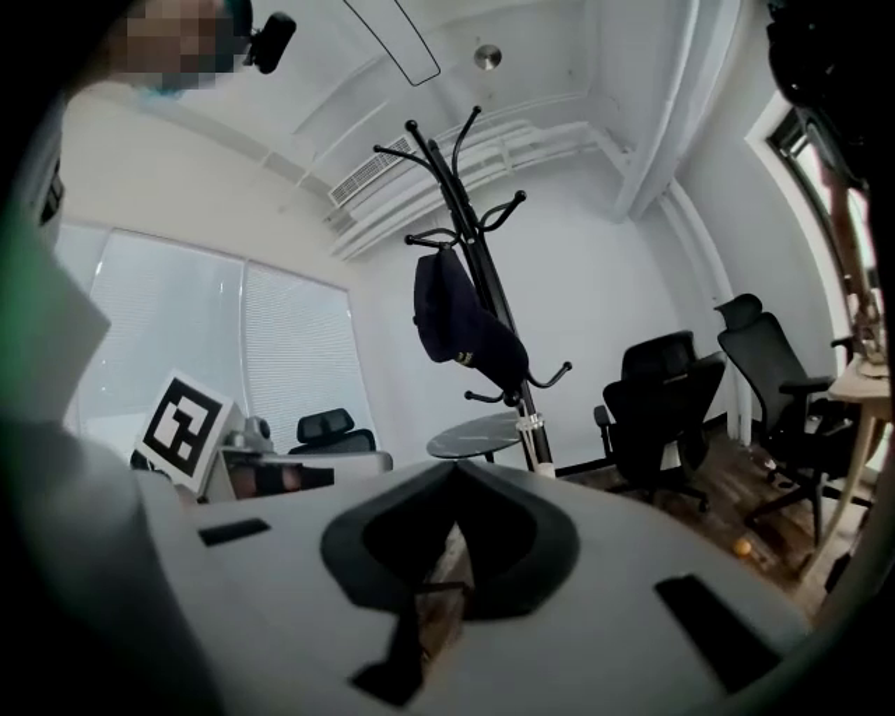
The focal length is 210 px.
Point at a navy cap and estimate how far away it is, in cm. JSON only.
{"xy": [460, 329], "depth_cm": 31.6}
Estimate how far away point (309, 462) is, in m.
0.117
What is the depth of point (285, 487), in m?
0.101
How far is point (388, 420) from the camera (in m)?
2.216
